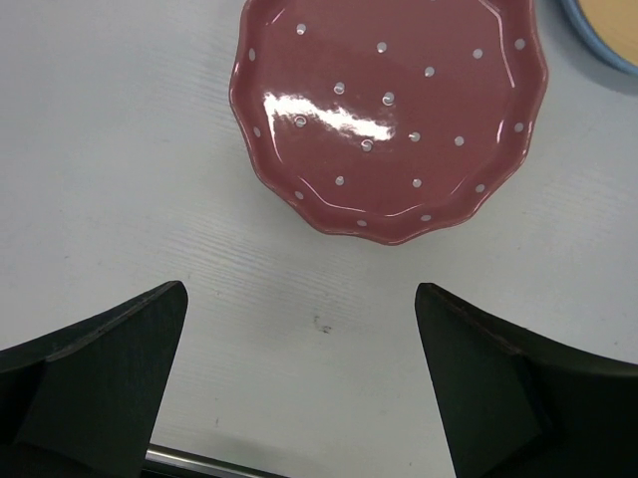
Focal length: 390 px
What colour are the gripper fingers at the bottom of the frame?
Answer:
The gripper fingers are black.
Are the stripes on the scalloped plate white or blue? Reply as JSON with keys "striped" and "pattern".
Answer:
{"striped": false, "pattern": "white dots"}
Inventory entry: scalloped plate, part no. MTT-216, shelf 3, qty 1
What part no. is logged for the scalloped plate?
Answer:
The scalloped plate is logged as part no. MTT-216.
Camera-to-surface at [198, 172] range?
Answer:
About 26.7 cm.
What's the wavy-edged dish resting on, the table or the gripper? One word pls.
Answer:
Table
